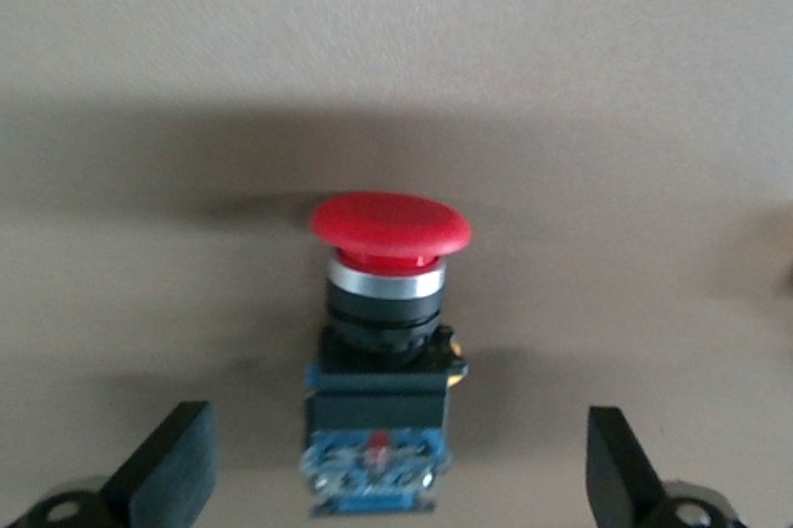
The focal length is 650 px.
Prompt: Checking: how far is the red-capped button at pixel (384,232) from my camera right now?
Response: Approx. 15.3 cm.

